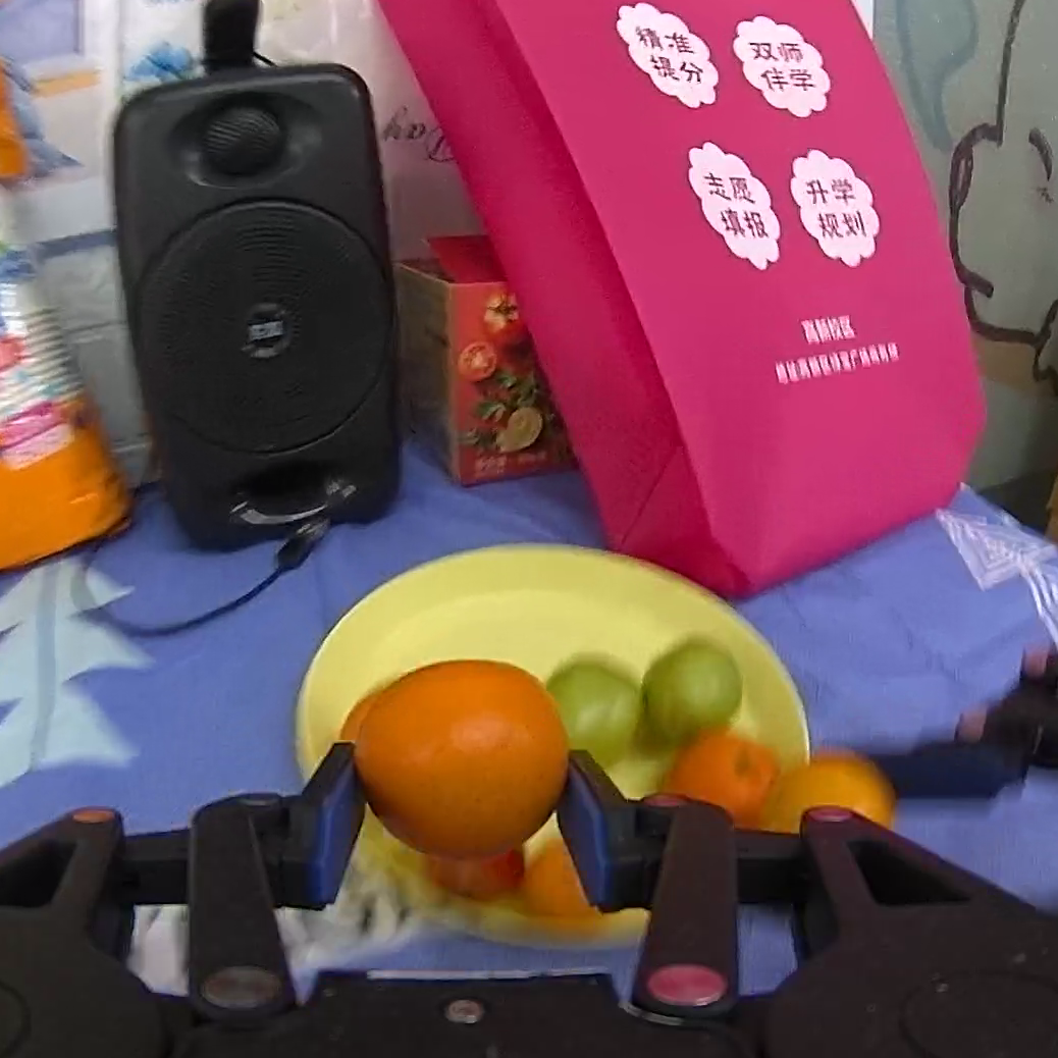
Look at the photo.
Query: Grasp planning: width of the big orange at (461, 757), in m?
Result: 0.039 meters
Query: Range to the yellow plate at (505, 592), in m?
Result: 0.334 meters
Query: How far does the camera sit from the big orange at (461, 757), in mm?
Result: 129 millimeters
